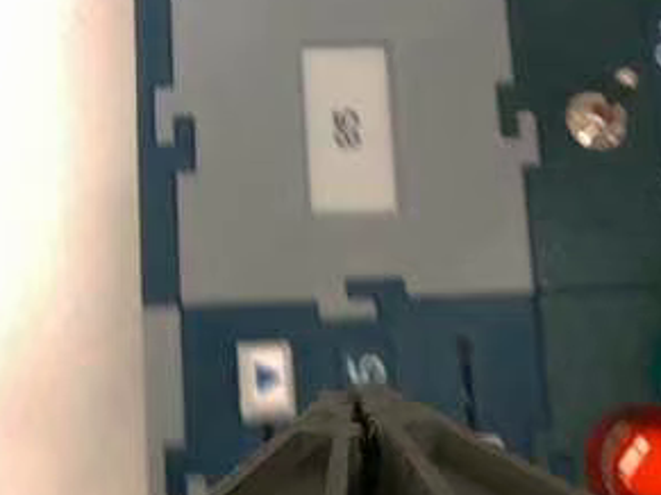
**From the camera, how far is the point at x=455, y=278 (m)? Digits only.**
0.284

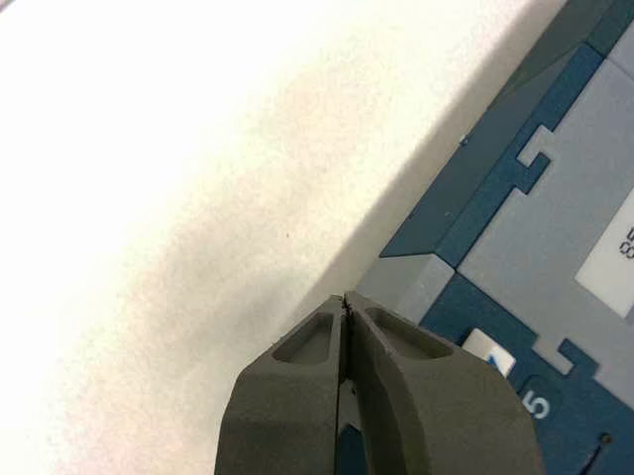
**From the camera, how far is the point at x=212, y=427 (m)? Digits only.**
0.203

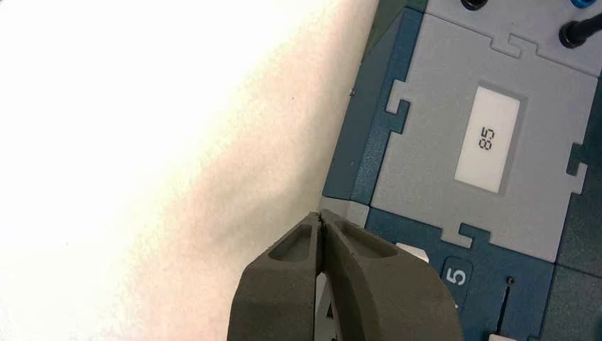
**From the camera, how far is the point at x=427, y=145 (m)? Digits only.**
0.145

